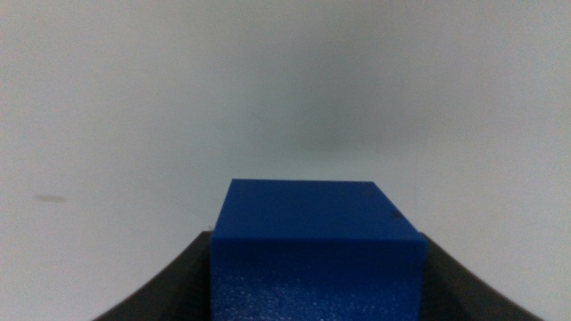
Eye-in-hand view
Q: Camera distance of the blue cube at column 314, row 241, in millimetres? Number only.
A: 110
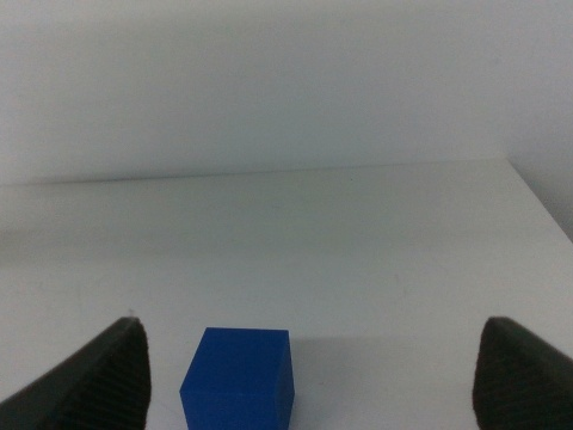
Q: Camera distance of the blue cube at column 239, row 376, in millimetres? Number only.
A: 281
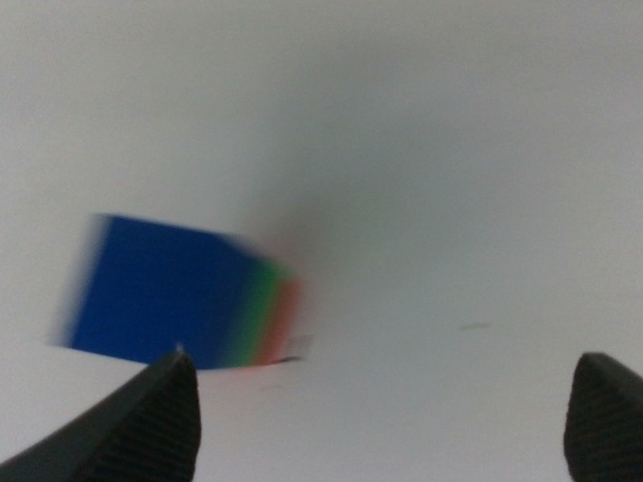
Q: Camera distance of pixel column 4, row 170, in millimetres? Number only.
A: 392
